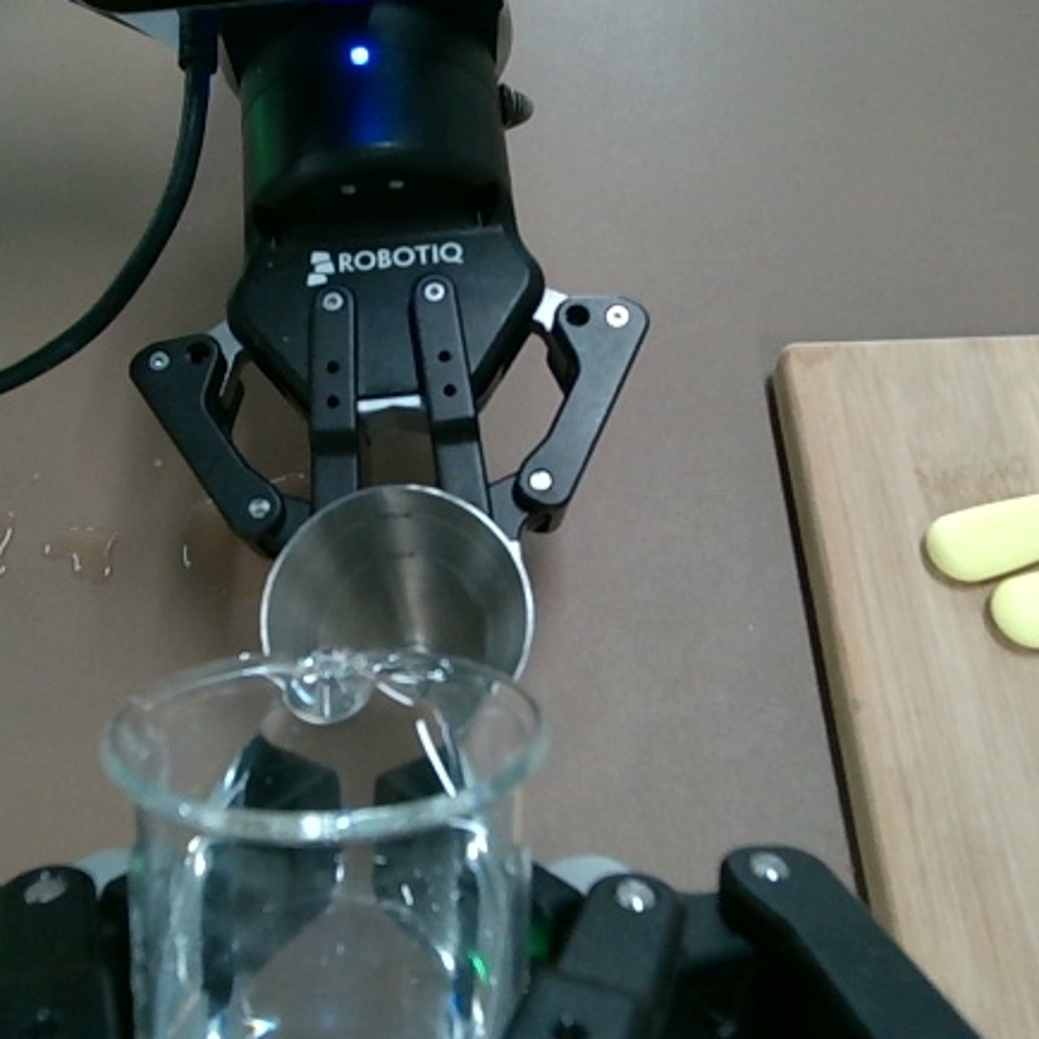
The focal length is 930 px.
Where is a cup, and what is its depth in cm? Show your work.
Position in the image: (333, 870)
Endpoints: (134, 845), (521, 845)
Span in pixels = 521 - 134 = 387 px
Actual span ≈ 4.8 cm
Depth = focal length · actual span / span in pixels = 930 · 4.8 / 387 = 11.5 cm
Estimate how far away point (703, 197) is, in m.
0.382
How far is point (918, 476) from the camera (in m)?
0.298
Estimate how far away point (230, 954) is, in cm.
9.4
